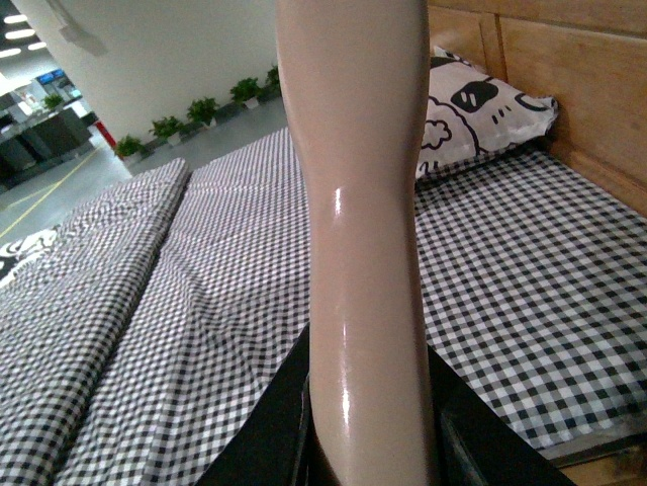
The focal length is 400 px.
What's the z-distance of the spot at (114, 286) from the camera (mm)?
961 millimetres

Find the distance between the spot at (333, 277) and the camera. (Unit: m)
0.080 metres

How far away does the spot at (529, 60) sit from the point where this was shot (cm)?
73.8 centimetres

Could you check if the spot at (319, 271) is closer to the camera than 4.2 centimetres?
no

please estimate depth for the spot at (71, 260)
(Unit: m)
1.188 metres

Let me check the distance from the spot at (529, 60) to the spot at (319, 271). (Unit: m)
0.835 metres

